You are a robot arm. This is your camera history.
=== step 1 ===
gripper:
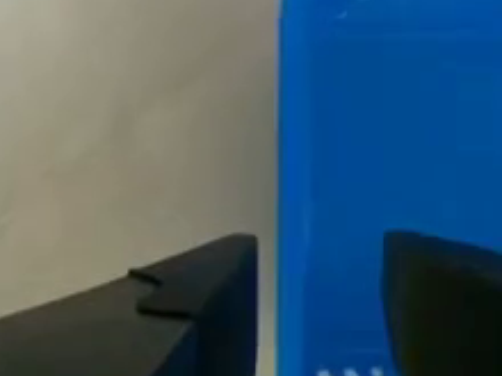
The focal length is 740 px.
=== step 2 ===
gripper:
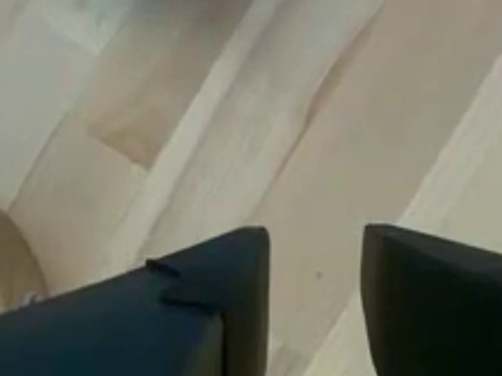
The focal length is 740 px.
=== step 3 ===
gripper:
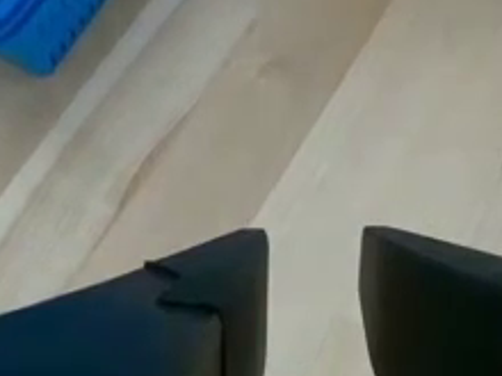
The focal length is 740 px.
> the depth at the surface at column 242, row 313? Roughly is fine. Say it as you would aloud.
eighty-one millimetres
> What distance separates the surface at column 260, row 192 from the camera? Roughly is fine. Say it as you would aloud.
three hundred four millimetres
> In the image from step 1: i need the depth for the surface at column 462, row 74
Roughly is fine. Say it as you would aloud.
two hundred five millimetres
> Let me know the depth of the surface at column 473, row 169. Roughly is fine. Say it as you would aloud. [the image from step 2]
two hundred sixty-nine millimetres
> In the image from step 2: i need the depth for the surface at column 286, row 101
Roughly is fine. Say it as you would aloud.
two hundred ninety-two millimetres
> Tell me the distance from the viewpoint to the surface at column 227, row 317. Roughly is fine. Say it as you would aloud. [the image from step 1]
seventy-nine millimetres
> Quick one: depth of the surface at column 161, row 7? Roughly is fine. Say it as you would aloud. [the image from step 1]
one hundred eighty-nine millimetres
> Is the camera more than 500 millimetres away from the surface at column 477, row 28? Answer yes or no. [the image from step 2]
no
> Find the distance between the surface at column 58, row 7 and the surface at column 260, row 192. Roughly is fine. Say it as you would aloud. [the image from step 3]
one hundred nine millimetres
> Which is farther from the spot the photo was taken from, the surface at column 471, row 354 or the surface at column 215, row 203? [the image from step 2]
the surface at column 215, row 203
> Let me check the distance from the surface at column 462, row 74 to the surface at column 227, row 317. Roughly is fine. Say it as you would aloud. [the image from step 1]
one hundred forty-eight millimetres
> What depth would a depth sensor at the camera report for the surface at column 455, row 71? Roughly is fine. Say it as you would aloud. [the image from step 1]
two hundred four millimetres
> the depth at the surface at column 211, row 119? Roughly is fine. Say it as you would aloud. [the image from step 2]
three hundred millimetres
